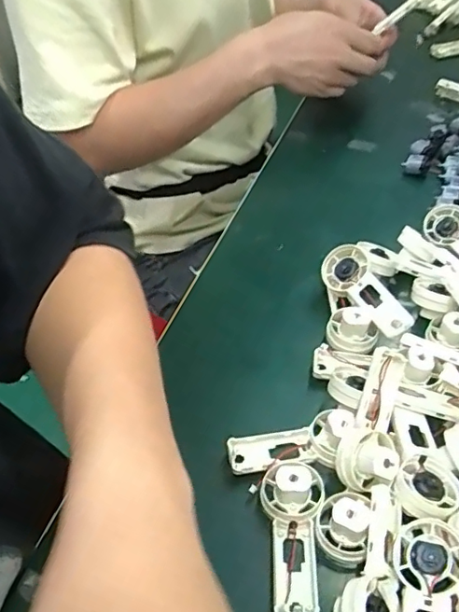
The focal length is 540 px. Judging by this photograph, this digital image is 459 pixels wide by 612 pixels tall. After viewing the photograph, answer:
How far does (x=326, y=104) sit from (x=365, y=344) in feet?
1.429

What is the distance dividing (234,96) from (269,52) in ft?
0.177

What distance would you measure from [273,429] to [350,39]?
0.446 m

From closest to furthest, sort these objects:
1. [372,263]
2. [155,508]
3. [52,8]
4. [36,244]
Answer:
[155,508] → [36,244] → [372,263] → [52,8]

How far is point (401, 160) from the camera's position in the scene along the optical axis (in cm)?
60.8

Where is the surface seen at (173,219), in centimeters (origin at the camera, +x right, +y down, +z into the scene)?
(-7.5, -11.4, 75.5)

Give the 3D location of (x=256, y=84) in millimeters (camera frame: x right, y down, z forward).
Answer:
(29, -231, 602)

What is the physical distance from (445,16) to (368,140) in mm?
339

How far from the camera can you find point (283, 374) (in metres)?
0.397

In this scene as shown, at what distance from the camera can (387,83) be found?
0.753 meters

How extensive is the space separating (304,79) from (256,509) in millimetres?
473

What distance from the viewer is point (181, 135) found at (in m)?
0.631

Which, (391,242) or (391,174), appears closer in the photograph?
(391,242)

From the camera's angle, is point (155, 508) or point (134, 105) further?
point (134, 105)

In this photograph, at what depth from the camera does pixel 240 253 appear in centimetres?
49.7

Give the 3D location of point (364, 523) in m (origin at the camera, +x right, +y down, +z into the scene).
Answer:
(0.076, 0.122, 0.290)

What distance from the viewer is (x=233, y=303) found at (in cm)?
44.5

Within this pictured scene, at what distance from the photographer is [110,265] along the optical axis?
1.099 ft

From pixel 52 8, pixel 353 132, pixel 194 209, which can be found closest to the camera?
pixel 52 8

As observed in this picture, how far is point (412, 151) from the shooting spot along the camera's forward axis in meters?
0.603

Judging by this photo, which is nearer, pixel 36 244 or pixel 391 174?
pixel 36 244

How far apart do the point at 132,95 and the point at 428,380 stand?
0.432m

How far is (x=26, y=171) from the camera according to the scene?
0.310 metres
